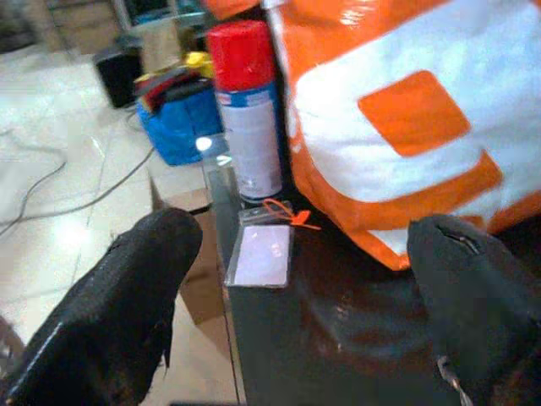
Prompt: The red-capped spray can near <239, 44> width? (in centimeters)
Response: roughly 5.8 cm

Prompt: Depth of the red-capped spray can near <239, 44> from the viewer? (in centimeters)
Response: roughly 30.3 cm

